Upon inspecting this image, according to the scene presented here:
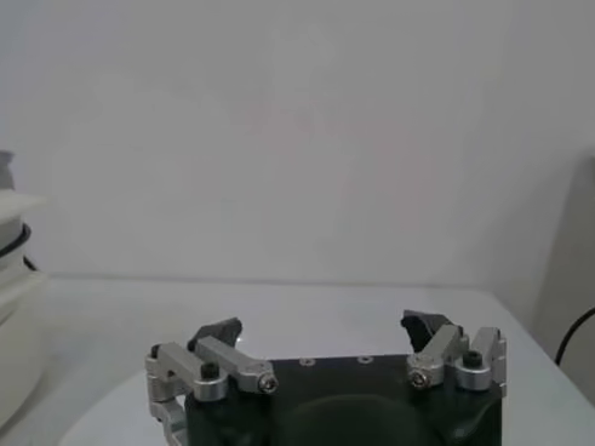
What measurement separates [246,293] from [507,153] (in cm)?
42.2

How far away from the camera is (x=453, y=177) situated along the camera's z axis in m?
0.565

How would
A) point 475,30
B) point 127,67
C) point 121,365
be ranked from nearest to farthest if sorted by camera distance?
point 121,365, point 475,30, point 127,67

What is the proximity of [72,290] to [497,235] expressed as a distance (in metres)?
0.649

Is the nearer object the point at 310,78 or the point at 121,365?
the point at 121,365

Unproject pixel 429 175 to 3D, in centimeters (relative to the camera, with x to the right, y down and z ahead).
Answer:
(18.8, -6.8, 56.7)

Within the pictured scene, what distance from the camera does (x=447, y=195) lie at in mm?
573

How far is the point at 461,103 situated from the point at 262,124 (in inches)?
10.72

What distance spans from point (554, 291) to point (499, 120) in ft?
0.902

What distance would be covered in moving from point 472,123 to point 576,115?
0.447 ft

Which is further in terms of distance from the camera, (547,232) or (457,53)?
(547,232)

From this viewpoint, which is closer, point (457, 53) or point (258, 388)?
point (258, 388)

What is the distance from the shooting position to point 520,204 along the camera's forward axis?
1.861 feet

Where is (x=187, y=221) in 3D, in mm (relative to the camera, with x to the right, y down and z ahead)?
(-170, -3, 618)

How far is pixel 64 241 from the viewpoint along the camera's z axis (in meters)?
0.645

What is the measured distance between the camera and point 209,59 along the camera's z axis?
54.8 centimetres

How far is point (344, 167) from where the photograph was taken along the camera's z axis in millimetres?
574

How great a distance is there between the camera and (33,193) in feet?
2.053

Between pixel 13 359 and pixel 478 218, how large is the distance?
57.4 centimetres

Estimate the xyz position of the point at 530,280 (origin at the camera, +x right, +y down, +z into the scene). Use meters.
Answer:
(0.353, 0.087, 0.597)

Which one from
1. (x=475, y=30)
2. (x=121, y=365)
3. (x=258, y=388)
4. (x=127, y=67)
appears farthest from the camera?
(x=127, y=67)

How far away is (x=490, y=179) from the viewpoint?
0.561 meters

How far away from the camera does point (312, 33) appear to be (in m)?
0.528
